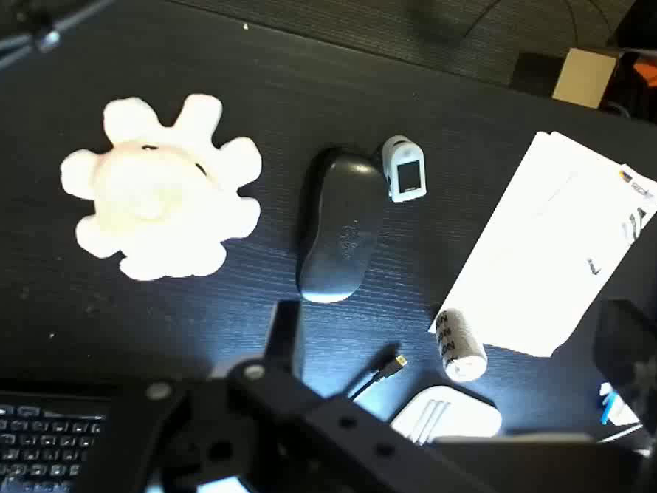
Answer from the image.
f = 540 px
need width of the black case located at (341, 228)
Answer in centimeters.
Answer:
8.7 cm
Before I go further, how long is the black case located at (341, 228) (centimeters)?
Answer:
16.7 cm
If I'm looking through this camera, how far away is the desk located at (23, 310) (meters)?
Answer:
0.543 m
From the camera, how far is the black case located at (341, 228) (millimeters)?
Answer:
549 mm
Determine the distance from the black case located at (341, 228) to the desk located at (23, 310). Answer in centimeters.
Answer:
32.8 cm
